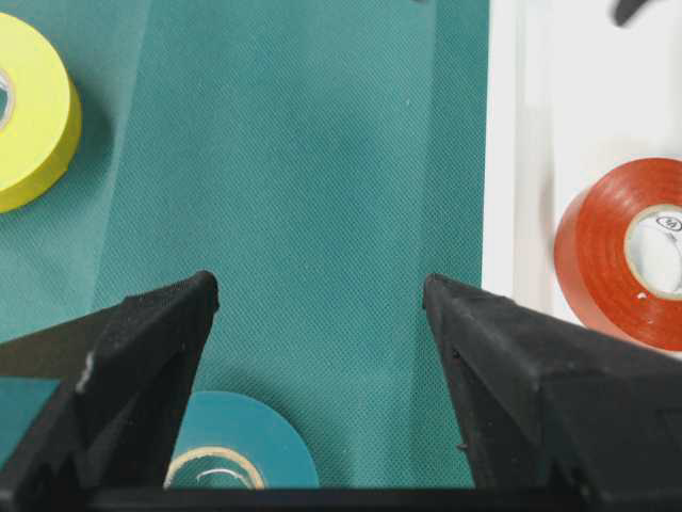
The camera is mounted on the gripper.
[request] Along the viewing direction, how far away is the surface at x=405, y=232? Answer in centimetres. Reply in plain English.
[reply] The surface at x=405, y=232 has a depth from the camera of 26.9 centimetres.
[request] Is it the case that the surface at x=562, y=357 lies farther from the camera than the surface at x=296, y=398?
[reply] No.
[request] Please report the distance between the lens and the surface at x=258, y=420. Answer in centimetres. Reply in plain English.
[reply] From the lens, the surface at x=258, y=420 is about 23.1 centimetres away.
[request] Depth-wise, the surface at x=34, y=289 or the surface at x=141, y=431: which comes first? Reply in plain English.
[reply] Looking at the surface at x=34, y=289 and the surface at x=141, y=431, the camera sits closer to the surface at x=141, y=431.
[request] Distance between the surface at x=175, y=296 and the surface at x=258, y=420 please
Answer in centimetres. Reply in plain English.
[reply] The vector from the surface at x=175, y=296 to the surface at x=258, y=420 has a length of 11.1 centimetres.
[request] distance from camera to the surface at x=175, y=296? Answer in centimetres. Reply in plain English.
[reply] The estimated depth of the surface at x=175, y=296 from the camera is 13.0 centimetres.
